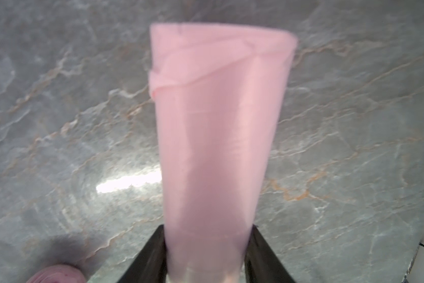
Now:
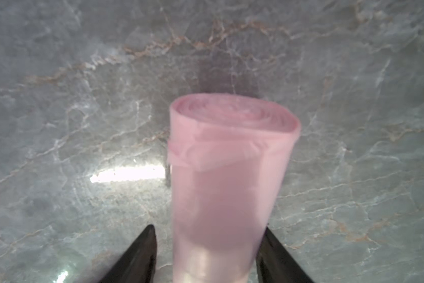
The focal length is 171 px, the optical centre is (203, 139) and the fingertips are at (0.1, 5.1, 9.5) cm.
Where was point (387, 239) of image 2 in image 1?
[333, 193]
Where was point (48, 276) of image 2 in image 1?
out of view
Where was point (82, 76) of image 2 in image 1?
out of view
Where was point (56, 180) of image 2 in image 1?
out of view
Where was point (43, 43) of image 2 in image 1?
out of view
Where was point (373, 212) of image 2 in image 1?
[304, 161]
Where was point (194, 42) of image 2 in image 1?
out of view
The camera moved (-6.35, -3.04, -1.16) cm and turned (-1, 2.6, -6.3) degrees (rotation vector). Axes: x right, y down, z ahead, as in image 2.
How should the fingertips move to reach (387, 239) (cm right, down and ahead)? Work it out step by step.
In image 1: (333, 193)
Lens distortion: small
Corrected for the turn = (333, 193) rotated by (1, -2.6, 6.3) degrees = (314, 201)
Disparity in x = 314 - 387 = -73 px
Pixels from centre = 314 - 203 = 111 px
Depth = (focal length * move right - pixels from centre * move ahead) / disparity = (171 * (-6.35) - 111 * (-1.16)) / (-73) = (-1085.85 - (-128.76)) / (-73) = -957.09 / (-73) = 13.1 cm
Right of the camera ≈ 14.2 cm
Down from the camera ≈ 7.1 cm
Offset = (right, down, depth) - fingertips = (14.2, 7.1, 13.1) - (0.1, 5.1, 9.5) = (14.1, 2.0, 3.6) cm
Between the fingers? no
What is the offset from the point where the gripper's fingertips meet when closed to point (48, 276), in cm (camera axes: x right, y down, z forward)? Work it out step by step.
In image 1: out of view, so can't triangulate
Estimated depth ≈ 14.8 cm
Right of the camera ≈ -13.5 cm
Down from the camera ≈ 11.1 cm
Offset = (right, down, depth) - fingertips = (-13.5, 11.1, 14.8) - (0.1, 5.1, 9.5) = (-13.6, 6.0, 5.3) cm
Between the fingers? no
